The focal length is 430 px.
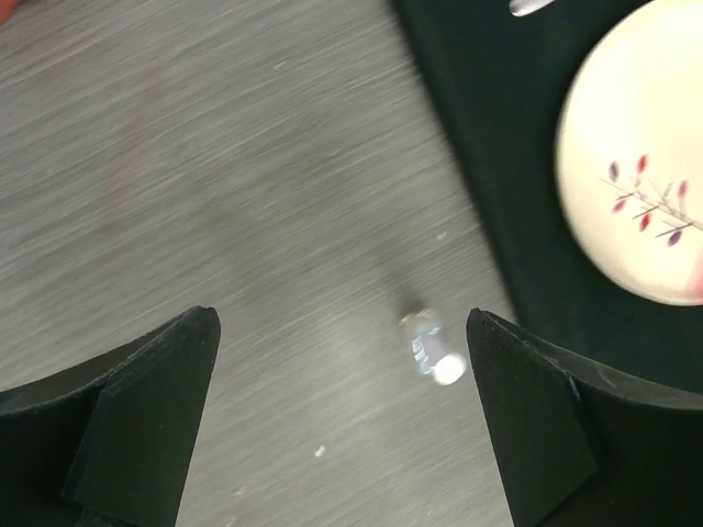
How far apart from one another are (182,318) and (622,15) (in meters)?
0.327

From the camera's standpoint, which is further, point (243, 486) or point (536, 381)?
point (243, 486)

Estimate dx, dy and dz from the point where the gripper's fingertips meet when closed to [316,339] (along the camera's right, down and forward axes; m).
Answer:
(-0.021, 0.032, 0.142)

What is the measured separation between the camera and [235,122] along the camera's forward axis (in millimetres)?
270

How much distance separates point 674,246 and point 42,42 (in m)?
0.430

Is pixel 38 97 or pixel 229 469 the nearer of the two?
pixel 38 97

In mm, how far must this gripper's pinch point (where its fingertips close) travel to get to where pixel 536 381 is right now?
70

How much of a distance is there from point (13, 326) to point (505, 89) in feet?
1.143

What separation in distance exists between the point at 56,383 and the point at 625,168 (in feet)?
1.081

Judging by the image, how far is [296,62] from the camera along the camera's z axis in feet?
0.884

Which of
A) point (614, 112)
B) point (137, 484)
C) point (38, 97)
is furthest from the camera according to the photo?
point (614, 112)

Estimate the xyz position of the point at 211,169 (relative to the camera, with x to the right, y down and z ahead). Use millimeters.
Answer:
(-89, -61, 272)

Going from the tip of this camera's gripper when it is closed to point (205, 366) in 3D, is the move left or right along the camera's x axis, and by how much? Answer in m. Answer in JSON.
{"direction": "left", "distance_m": 0.043}

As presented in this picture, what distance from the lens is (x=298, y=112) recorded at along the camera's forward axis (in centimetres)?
27.3

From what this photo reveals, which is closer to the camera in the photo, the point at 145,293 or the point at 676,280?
the point at 145,293

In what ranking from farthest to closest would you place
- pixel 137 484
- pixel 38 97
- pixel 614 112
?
pixel 614 112, pixel 38 97, pixel 137 484

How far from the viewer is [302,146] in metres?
0.276

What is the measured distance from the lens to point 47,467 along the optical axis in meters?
0.065

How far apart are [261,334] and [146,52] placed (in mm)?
189

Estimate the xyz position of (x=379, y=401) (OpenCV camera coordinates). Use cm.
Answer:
(1.9, 9.5, 30.1)

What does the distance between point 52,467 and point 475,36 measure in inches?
11.64

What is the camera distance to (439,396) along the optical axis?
30.6 centimetres

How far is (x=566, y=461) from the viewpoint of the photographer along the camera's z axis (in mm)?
84

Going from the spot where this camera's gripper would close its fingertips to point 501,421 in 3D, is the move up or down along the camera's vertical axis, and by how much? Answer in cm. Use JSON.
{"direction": "down", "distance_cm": 2.5}

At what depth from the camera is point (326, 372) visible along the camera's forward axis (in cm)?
29.5

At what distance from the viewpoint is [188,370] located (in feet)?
0.398

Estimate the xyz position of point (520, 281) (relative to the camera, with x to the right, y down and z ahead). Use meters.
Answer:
(0.114, 0.011, 0.292)
